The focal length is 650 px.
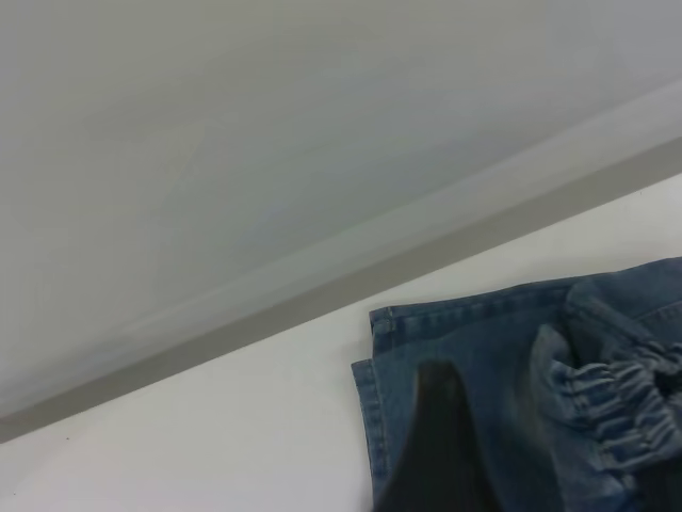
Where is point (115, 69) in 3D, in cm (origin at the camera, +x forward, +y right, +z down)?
(35.0, -12.3, -10.3)

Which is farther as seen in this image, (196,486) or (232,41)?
(196,486)

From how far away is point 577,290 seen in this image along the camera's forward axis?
0.555m

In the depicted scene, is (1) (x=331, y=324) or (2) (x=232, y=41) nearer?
(2) (x=232, y=41)

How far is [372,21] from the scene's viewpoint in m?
0.379

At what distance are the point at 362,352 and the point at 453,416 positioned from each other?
475 millimetres

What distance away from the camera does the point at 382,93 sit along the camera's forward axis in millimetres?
437

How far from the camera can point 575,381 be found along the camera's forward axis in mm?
520

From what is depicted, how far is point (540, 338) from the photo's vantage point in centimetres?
54.2

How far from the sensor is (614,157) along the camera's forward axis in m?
0.603

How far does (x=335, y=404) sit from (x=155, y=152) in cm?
26.8

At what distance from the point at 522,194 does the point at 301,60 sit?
0.966 ft

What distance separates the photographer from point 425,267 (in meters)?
0.603

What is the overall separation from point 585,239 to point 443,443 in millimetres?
519

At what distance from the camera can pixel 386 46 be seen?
400 mm

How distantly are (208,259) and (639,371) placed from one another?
0.358 meters

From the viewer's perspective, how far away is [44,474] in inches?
23.22

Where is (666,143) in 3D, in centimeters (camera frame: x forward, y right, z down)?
(60.3, 29.1, -11.0)

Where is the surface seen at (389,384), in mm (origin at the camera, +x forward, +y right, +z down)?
(553, 35, 103)

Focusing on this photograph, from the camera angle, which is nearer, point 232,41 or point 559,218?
point 232,41

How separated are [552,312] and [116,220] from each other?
35.5 centimetres
